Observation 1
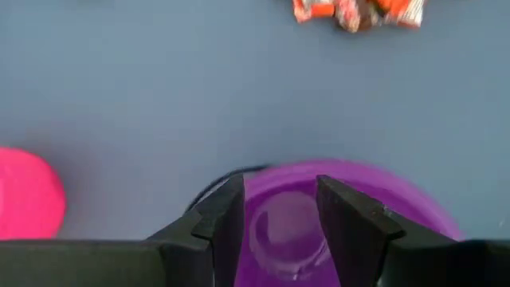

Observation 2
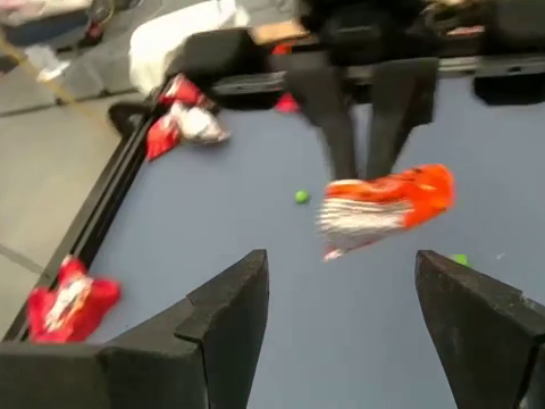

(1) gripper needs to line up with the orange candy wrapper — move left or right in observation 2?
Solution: right
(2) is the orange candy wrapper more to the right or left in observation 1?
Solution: right
